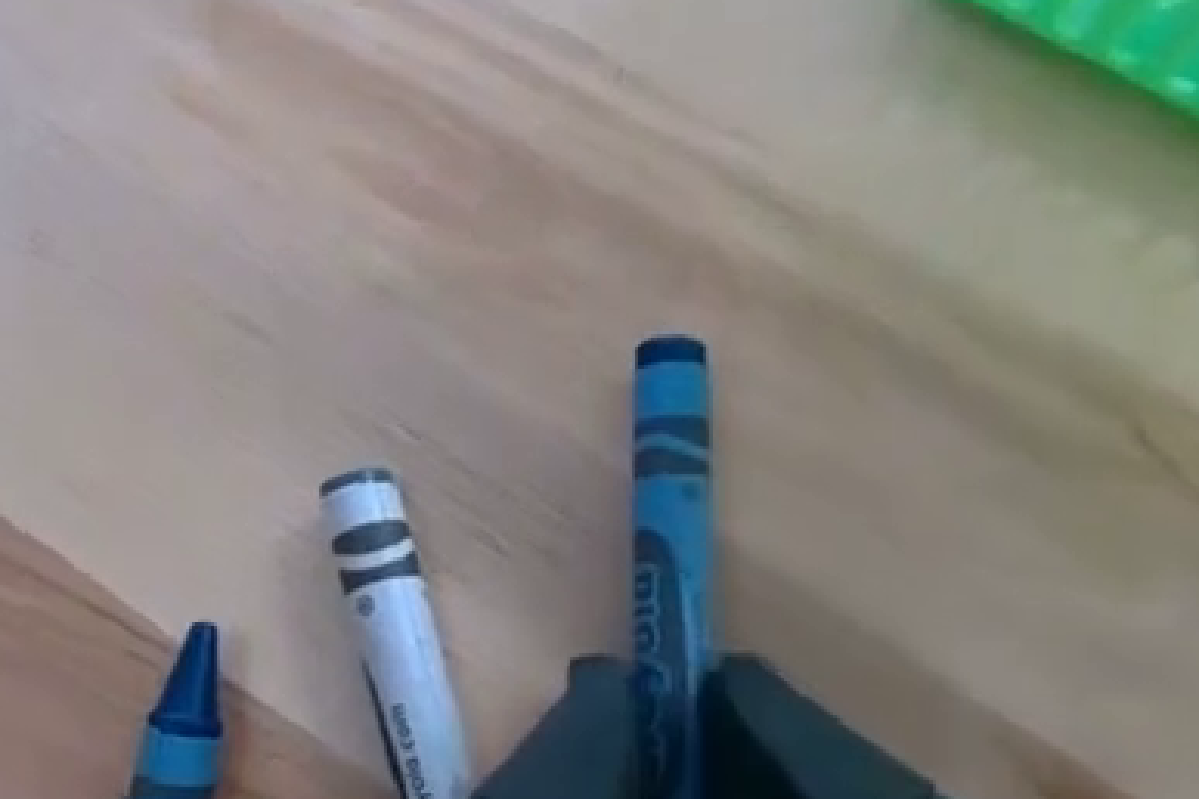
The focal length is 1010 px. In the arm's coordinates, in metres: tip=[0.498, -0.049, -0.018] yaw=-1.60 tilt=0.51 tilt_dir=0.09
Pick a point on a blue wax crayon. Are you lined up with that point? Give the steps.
Blue wax crayon: pixel (667, 568)
Where the gripper would land: (687, 705)
Gap right in the image ~ -0.002 m
Gap up in the image ~ 0.014 m
Image right, in the arm's axes = (cos(yaw), sin(yaw)) = (cos(-1.60), sin(-1.60)) = (-0.029, -1.000)
Image up, in the arm's axes = (-sin(yaw), cos(yaw)) = (1.000, -0.029)
Move = gap right * image right + gap up * image up = -0.002 * (-0.029, -1.000) + 0.014 * (1.000, -0.029) = (0.014, 0.002) m
Goal = tip + move = (0.498, -0.049) + (0.014, 0.002) = (0.512, -0.047) m
Length of the move = sqrt(0.014**2 + 0.002**2) = 0.014 m
Lined up (within 0.02 m)? 0.014 < 0.02, so yes
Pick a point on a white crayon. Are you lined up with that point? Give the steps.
White crayon: pixel (391, 651)
Where the gripper would land: (687, 705)
Gap right in the image ~ -0.029 m
Gap up in the image ~ 0.005 m
Image right, in the arm's axes = (cos(yaw), sin(yaw)) = (cos(-1.60), sin(-1.60)) = (-0.029, -1.000)
Image up, in the arm's axes = (-sin(yaw), cos(yaw)) = (1.000, -0.029)
Move = gap right * image right + gap up * image up = -0.029 * (-0.029, -1.000) + 0.005 * (1.000, -0.029) = (0.006, 0.029) m
Goal = tip + move = (0.498, -0.049) + (0.006, 0.029) = (0.504, -0.020) m
Length of the move = sqrt(0.006**2 + 0.029**2) = 0.030 m
Lined up (within 0.02 m)? 0.030 >= 0.02, so no
